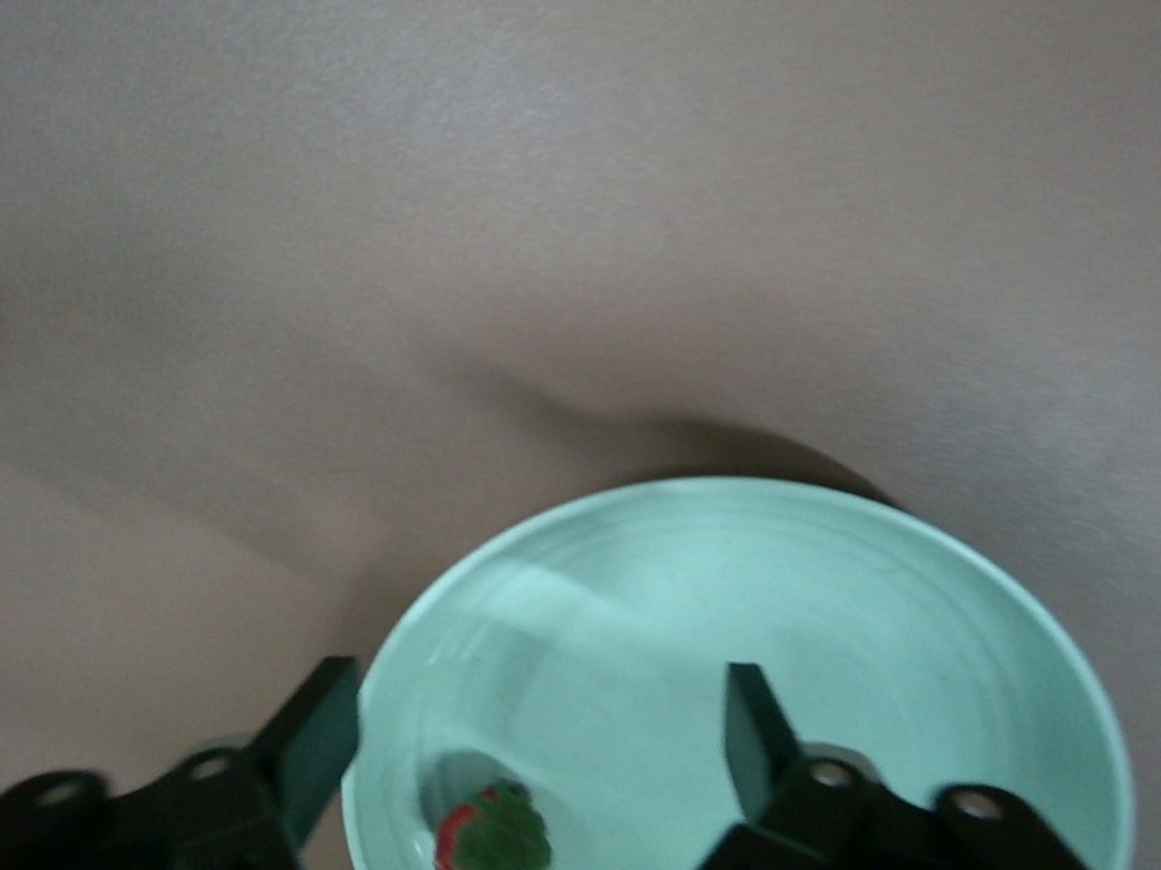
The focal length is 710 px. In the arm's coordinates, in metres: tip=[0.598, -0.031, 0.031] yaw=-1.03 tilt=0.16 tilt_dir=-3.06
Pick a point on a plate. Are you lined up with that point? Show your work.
Plate: at (557, 666)
Where the gripper would land: (557, 640)
Offset right in the picture ≈ -0.001 m
Offset up in the picture ≈ -0.009 m
Picture right, in the arm's axes = (cos(yaw), sin(yaw)) = (cos(-1.03), sin(-1.03)) = (0.515, -0.857)
Picture up, in the arm's axes = (-sin(yaw), cos(yaw)) = (0.857, 0.515)
Move = offset right × picture right + offset up × picture up = -0.001 × (0.515, -0.857) + (-0.009) × (0.857, 0.515) = (-0.008, -0.004) m
Target = tip + move = (0.598, -0.031) + (-0.008, -0.004) = (0.590, -0.035) m
Distance to move = √((-0.008)² + (-0.004)²) = 0.009 m
Lined up (within 0.02 m)? 0.009 < 0.02, so yes
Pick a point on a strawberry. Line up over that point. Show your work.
Strawberry: at (494, 832)
Where the gripper would land: (557, 640)
Offset right in the picture ≈ -0.017 m
Offset up in the picture ≈ -0.050 m
Picture right, in the arm's axes = (cos(yaw), sin(yaw)) = (cos(-1.03), sin(-1.03)) = (0.515, -0.857)
Picture up, in the arm's axes = (-sin(yaw), cos(yaw)) = (0.857, 0.515)
Move = offset right × picture right + offset up × picture up = -0.017 × (0.515, -0.857) + (-0.050) × (0.857, 0.515) = (-0.052, -0.011) m
Target = tip + move = (0.598, -0.031) + (-0.052, -0.011) = (0.546, -0.042) m
Distance to move = √((-0.052)² + (-0.011)²) = 0.053 m
Lined up before moving (within 0.02 m)? 0.053 ≥ 0.02, so no
